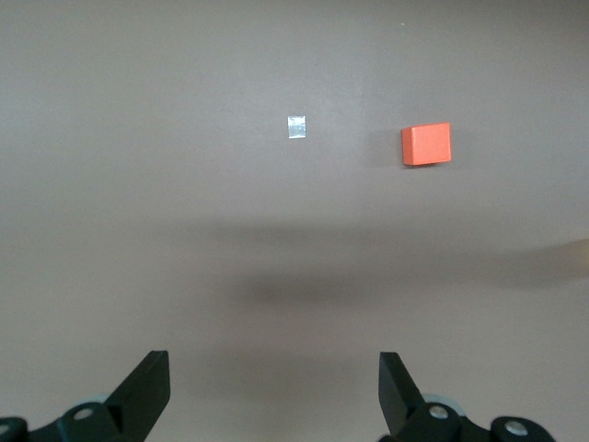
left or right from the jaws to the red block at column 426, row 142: right
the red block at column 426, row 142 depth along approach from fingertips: 30.3 centimetres
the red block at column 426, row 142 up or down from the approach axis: up
